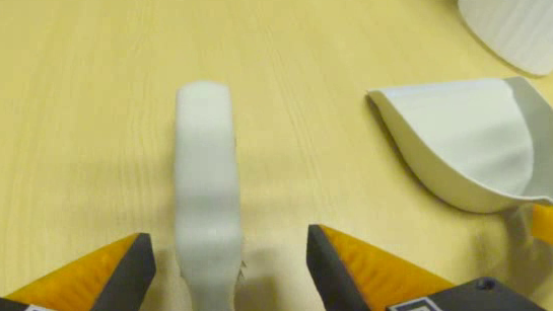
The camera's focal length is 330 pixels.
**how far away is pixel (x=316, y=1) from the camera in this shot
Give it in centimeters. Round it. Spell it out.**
thirty-three centimetres

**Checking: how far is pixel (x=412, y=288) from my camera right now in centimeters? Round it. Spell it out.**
ten centimetres

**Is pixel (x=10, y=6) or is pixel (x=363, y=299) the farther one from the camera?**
pixel (x=10, y=6)

